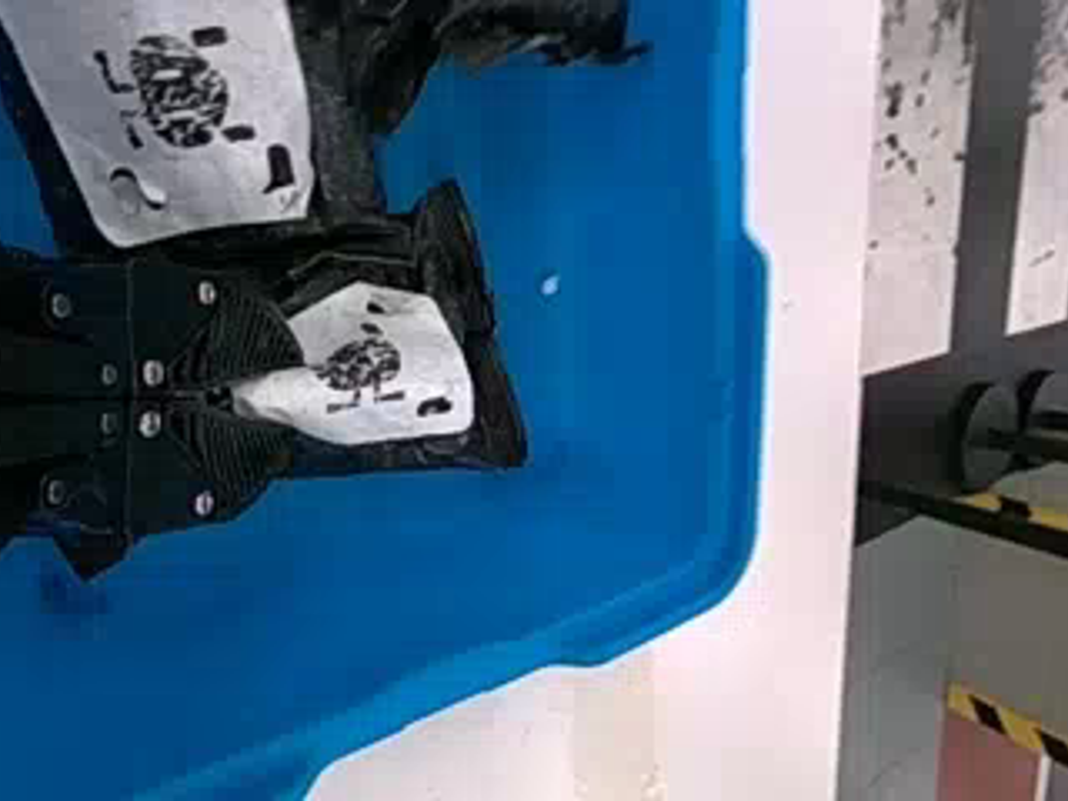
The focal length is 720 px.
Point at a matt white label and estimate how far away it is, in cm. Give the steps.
Location: (382, 392)
Edges: (353, 285), (353, 442)
Span in the image = 442 − 285 = 157 px
Physical span ≈ 4.1 cm
Distance = focal length × physical span / span in the image = 720 × 4.1 / 157 = 18.8 cm
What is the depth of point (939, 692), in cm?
228.2
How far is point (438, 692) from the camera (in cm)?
19.8
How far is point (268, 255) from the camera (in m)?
0.18
